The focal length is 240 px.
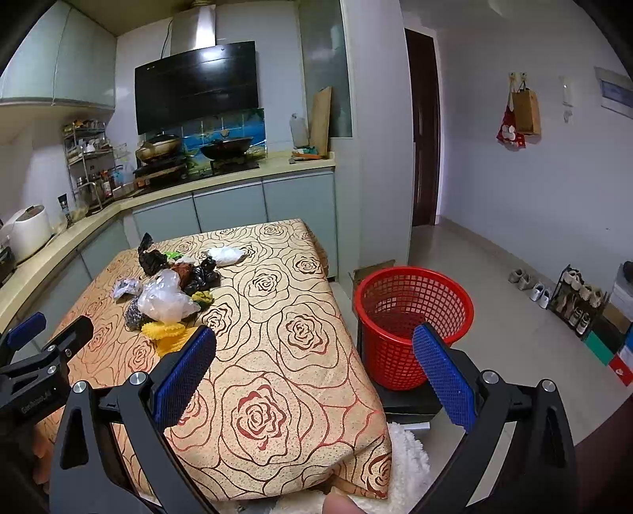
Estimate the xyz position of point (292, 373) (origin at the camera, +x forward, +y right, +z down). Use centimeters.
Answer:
(26.9, -2.6, 13.6)

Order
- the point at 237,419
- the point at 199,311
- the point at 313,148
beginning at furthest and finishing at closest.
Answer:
the point at 313,148, the point at 199,311, the point at 237,419

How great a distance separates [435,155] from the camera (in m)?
2.007

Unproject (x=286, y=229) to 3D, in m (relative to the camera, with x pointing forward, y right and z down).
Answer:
(0.668, -0.078, -0.084)

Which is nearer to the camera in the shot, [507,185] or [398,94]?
[398,94]

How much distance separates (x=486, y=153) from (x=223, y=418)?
2.284 m

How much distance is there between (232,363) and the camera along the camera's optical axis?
0.935ft

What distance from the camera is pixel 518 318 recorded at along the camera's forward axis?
1.059 metres

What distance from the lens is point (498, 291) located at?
130.4 centimetres

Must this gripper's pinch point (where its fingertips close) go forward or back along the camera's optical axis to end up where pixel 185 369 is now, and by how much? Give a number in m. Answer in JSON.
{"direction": "back", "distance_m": 0.051}

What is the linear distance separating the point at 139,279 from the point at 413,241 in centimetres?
202.9

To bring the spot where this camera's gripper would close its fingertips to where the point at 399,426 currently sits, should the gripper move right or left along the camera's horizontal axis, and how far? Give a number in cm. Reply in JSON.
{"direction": "right", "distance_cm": 13.6}

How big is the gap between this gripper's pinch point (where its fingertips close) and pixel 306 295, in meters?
0.276

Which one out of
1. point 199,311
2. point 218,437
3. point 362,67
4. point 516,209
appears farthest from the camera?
point 516,209

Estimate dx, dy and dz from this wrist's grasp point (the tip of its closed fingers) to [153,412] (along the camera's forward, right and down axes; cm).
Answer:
(-7.7, -5.1, 1.1)

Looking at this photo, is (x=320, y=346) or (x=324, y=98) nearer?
(x=320, y=346)

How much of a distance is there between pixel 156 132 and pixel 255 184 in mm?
922

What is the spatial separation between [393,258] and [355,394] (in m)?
1.118

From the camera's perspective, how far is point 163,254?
0.506m

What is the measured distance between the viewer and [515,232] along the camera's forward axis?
1449mm

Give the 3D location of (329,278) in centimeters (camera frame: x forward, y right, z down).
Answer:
(160.0, 9.8, 12.4)

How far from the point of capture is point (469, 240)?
6.439 ft

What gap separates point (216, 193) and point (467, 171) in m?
2.055

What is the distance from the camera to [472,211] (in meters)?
1.879

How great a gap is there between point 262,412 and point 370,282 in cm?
29.5

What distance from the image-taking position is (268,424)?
209mm

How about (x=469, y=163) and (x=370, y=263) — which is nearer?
(x=370, y=263)
